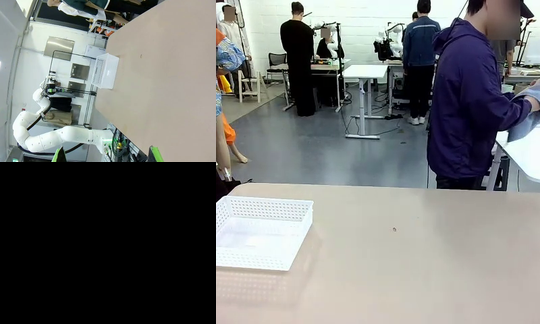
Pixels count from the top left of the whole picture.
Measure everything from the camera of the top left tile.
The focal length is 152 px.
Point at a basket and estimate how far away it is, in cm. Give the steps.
Pixel: (105, 70)
Opposite edges: (101, 88), (108, 54)
Size in pixels = √((108 − 101)² + (88 − 54)²) = 35 px
Actual size ≈ 20.0 cm
Distance = focal length × actual size / size in pixels = 152 × 20.0 / 35 = 86.9 cm
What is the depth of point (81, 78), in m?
4.157
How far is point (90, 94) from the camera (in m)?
4.337
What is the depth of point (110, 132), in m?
1.095
